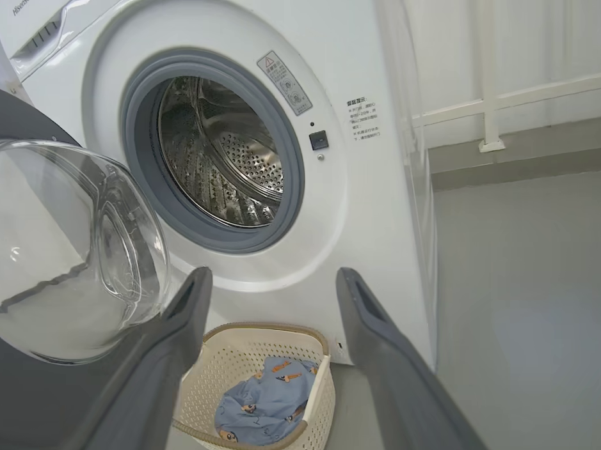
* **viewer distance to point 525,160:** 98 centimeters
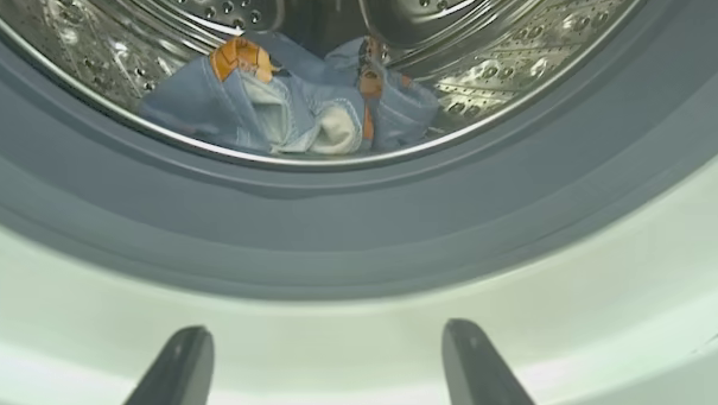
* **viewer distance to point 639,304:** 24 centimeters
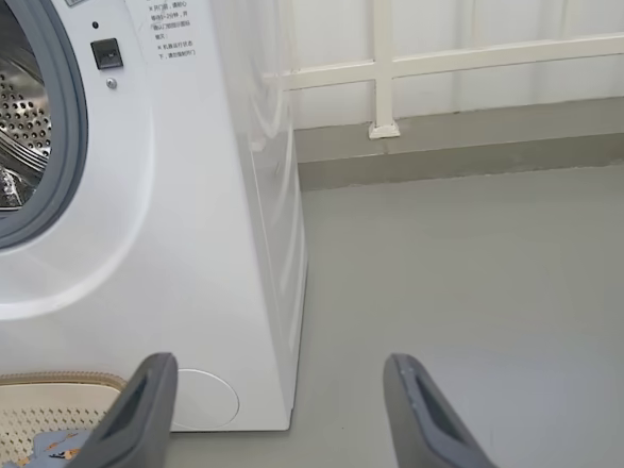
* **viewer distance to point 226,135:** 42 centimeters
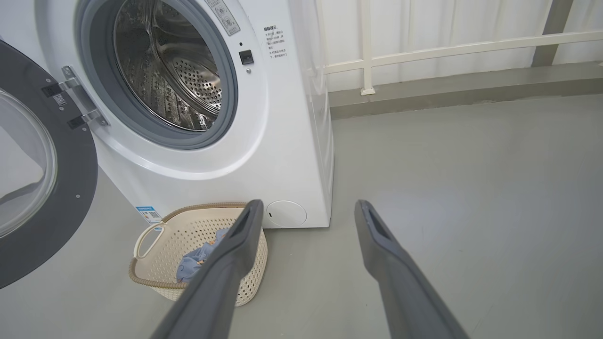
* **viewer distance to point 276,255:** 58 centimeters
